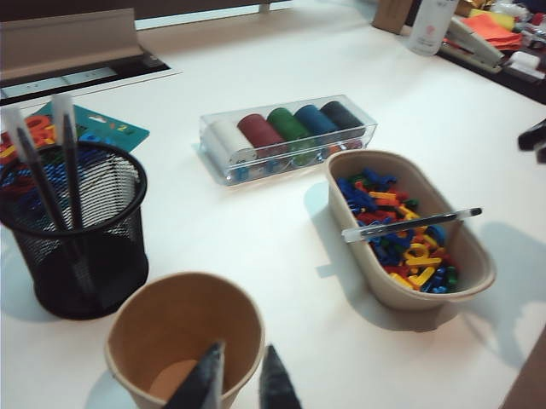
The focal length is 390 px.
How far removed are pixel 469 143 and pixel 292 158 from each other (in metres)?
0.294

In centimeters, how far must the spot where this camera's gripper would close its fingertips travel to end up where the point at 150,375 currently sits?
18.6

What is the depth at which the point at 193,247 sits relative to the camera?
0.350 metres

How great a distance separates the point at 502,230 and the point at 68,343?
1.441 feet

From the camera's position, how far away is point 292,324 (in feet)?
1.021

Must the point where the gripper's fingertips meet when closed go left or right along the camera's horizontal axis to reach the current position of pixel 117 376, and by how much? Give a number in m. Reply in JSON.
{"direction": "left", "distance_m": 0.064}

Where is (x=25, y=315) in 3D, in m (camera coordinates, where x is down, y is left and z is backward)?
(0.080, 0.184, -0.280)

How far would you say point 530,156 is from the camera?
574 mm

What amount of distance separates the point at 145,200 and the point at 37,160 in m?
0.131

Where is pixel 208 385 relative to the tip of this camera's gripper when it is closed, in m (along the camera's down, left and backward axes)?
(0.000, 0.006, 0.013)

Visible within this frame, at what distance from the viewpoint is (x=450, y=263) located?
0.356 m

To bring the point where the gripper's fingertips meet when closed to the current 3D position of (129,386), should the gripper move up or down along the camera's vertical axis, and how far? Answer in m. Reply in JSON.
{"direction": "down", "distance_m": 0.042}

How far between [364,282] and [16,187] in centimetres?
28.0

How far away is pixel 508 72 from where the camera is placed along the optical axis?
79.3cm

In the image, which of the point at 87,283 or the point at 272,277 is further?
the point at 272,277

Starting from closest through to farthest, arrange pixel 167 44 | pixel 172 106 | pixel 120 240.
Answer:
1. pixel 120 240
2. pixel 172 106
3. pixel 167 44

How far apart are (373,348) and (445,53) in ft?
2.361

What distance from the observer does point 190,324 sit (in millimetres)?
247

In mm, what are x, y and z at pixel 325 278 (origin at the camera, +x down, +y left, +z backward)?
(66, -41, -350)

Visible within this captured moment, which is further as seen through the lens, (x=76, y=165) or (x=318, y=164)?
(x=318, y=164)

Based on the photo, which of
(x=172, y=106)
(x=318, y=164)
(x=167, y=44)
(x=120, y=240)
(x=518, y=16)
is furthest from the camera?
(x=518, y=16)

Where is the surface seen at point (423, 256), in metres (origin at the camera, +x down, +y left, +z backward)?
(0.047, -0.132, -0.358)

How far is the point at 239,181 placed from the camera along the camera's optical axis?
1.387 feet

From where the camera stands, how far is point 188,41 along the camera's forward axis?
66.2 centimetres

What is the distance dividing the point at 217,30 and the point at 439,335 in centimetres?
63.5

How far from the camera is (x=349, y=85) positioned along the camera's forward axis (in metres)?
0.645

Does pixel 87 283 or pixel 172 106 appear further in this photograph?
pixel 172 106
